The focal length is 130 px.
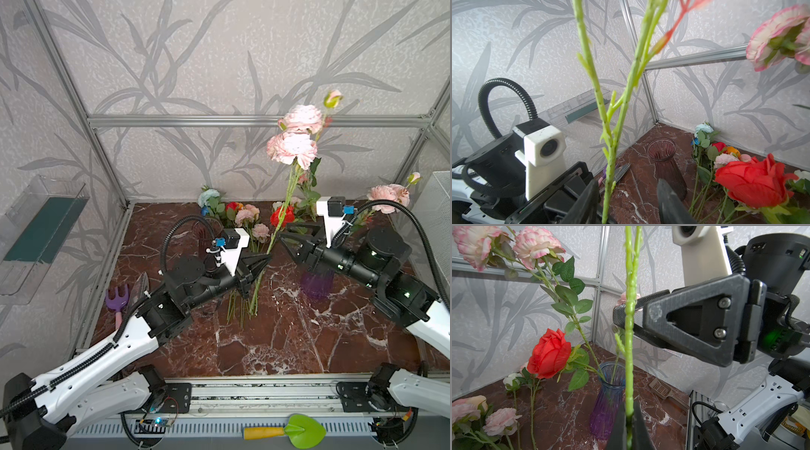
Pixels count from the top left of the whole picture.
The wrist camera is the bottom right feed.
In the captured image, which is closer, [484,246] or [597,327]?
[484,246]

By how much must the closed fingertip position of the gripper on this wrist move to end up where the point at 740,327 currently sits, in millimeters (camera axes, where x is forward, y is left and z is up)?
(7, -89, 58)

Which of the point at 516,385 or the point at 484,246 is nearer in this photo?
the point at 484,246

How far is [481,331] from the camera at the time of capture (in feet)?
1.407

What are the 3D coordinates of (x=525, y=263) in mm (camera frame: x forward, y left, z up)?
(215, 180, 118)

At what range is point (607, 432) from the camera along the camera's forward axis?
390mm

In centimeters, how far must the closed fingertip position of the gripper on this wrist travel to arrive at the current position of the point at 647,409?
50.5

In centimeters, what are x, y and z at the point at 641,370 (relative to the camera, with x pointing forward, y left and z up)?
(75.2, -6.5, -18.3)

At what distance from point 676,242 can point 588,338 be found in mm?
862

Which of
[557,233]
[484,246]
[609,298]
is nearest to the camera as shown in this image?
[484,246]

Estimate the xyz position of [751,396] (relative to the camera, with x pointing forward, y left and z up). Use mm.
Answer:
(343, -333, -151)

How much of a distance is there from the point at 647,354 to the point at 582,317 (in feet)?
1.842

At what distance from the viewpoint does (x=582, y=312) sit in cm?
26.9

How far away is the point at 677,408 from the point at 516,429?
1.932 ft

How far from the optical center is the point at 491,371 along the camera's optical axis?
1.598 feet

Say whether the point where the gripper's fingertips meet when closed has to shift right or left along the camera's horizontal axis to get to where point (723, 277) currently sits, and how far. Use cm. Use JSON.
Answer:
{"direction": "right", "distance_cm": 6.8}

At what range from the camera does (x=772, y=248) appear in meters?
0.132

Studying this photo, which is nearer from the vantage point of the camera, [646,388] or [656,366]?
[646,388]

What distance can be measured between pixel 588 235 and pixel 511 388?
71.3 cm

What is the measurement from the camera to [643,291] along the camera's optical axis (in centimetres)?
70.2

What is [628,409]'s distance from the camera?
7.8cm

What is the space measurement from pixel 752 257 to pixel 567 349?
0.284m

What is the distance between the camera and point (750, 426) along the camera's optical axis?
329 millimetres

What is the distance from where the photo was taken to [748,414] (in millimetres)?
332

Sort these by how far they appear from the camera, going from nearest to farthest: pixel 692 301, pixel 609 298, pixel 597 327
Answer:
1. pixel 692 301
2. pixel 609 298
3. pixel 597 327

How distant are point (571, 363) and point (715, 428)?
42.4cm

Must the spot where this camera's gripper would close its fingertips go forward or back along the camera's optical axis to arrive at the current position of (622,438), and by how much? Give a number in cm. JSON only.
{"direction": "back", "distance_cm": 3.2}
